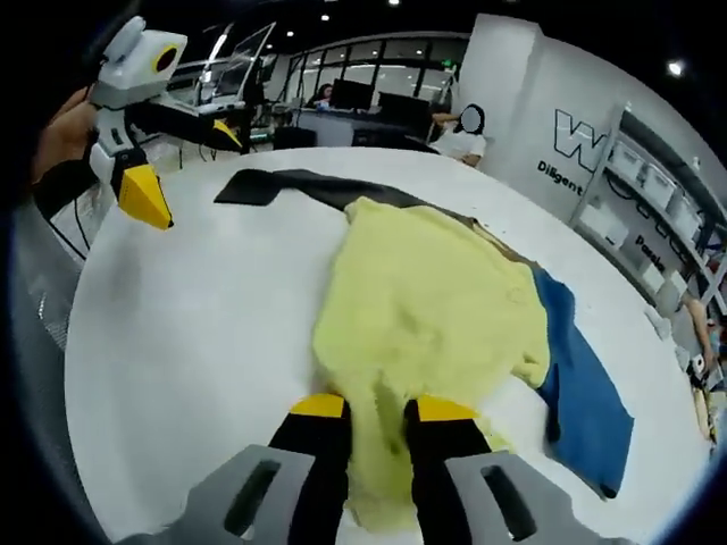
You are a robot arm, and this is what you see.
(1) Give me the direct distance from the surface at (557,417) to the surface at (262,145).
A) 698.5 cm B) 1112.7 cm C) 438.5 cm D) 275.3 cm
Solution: C
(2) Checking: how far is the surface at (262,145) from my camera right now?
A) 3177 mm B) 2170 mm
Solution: A
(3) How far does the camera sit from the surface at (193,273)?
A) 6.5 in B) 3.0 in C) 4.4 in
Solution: A
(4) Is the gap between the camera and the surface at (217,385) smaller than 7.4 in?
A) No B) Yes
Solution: B
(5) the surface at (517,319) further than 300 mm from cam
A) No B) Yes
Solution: A
